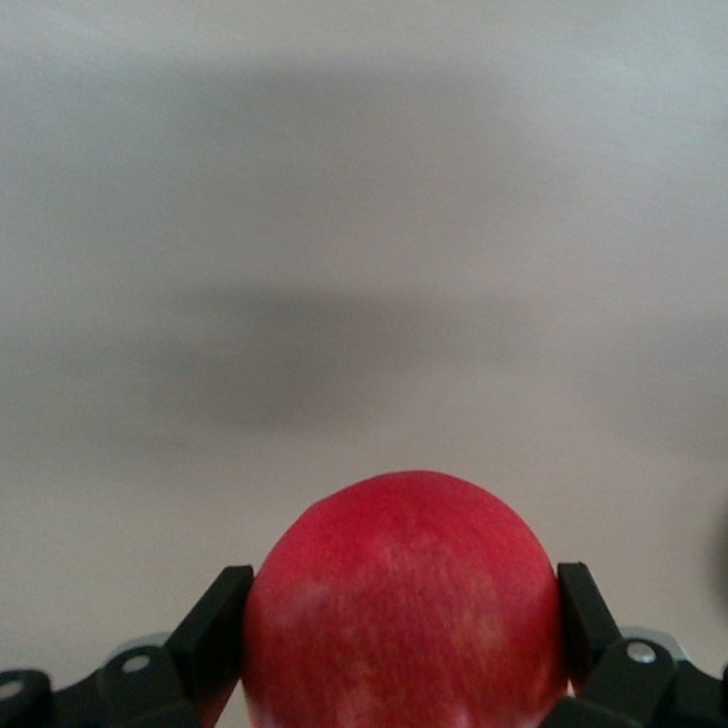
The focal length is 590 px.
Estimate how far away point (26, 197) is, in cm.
29.1
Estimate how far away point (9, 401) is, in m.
0.34
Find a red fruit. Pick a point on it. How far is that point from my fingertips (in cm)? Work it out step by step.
Where the fingertips would meet: at (406, 580), depth ≈ 16.4 cm
Red fruit: at (402, 607), depth ≈ 11.7 cm
Forward = object depth − fingertip depth = 11.7 − 16.4 = -4.7 cm
Right of the fingertips ≈ 0.2 cm
Down from the fingertips ≈ -1.2 cm
Total distance = √(forward² + right² + down²) = √((-4.7)² + 0.2² + (-1.2)²) = 4.9 cm
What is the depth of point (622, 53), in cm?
24.8
